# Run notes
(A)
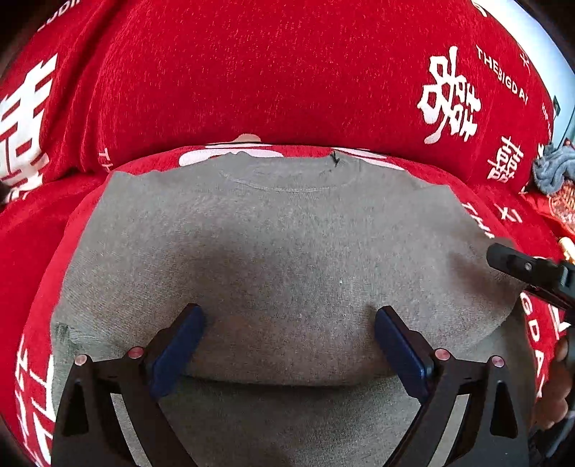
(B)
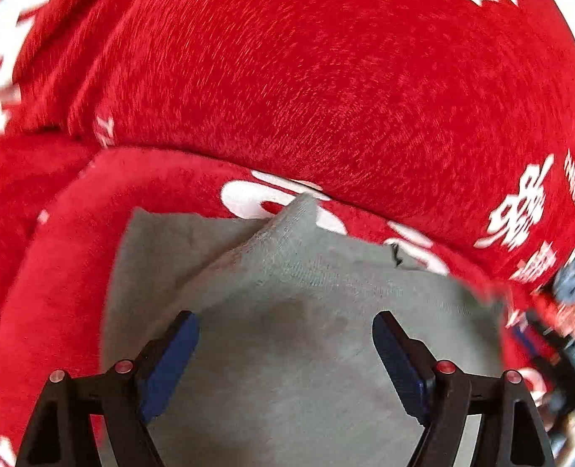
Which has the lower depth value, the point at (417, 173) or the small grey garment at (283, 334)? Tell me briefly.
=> The small grey garment at (283, 334), it seems.
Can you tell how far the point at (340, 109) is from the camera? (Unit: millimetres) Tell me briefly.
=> Approximately 197 millimetres.
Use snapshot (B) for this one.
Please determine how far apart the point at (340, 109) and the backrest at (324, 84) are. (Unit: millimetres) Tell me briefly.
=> Just about 27 millimetres.
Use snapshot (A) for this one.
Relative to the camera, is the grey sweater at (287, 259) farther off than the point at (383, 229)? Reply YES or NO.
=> NO.
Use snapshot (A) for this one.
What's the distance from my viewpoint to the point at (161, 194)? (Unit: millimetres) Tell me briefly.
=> The point at (161, 194) sits about 184 millimetres away.
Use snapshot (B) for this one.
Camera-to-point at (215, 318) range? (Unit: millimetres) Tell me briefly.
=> The depth is 154 millimetres.
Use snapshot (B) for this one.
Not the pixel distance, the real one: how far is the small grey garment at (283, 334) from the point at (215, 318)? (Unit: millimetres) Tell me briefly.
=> Around 47 millimetres, point to point.
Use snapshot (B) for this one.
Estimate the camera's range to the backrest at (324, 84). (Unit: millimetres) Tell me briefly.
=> The depth is 182 millimetres.
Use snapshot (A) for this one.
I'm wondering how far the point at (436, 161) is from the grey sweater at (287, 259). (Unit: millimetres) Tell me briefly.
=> ~393 millimetres
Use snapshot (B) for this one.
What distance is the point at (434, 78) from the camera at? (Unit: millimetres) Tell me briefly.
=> 174 millimetres from the camera.
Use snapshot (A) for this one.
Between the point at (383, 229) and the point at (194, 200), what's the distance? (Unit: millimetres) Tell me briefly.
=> Estimated: 171 millimetres.
